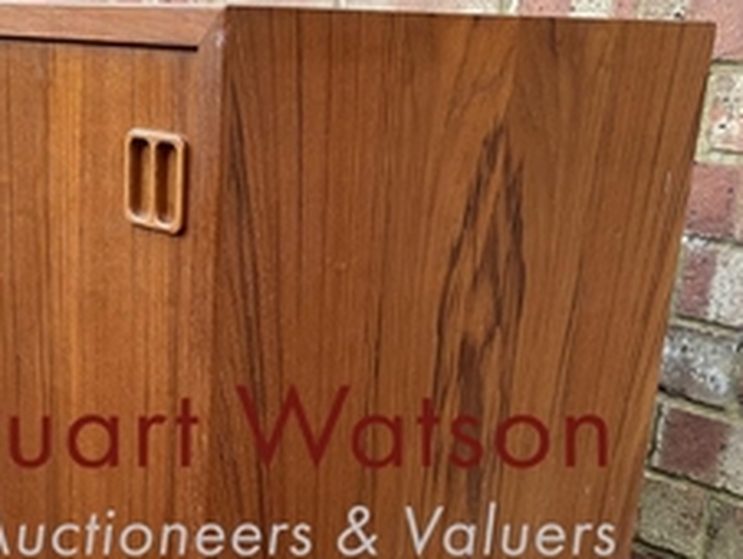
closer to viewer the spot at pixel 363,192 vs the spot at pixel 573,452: the spot at pixel 363,192
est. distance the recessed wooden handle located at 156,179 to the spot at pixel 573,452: 54 cm
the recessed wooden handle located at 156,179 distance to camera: 131 cm
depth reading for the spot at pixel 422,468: 149 cm
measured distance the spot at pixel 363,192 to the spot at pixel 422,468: 27 cm
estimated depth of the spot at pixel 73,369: 145 cm
